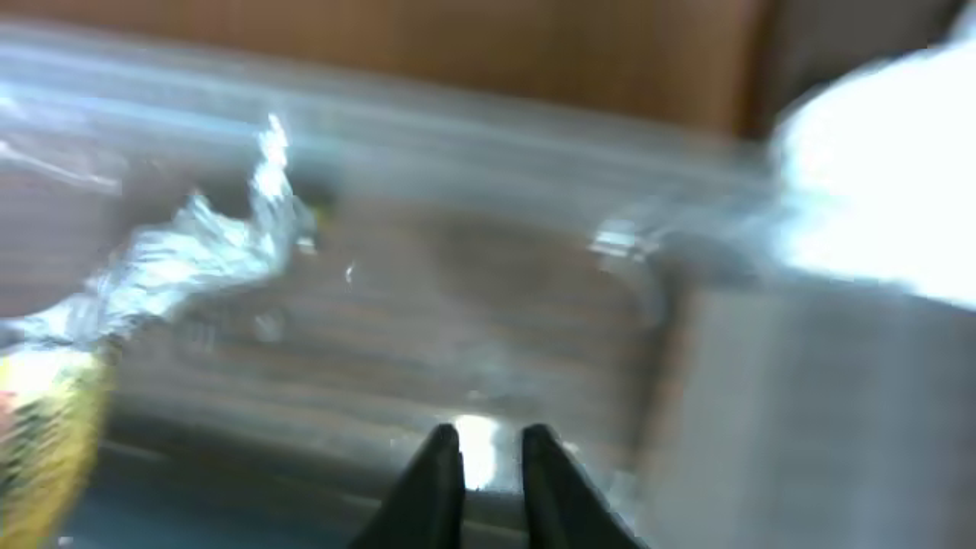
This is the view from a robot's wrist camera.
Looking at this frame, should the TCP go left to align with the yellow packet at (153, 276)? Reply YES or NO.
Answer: YES
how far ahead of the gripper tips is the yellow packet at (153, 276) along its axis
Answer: roughly 10.2 centimeters
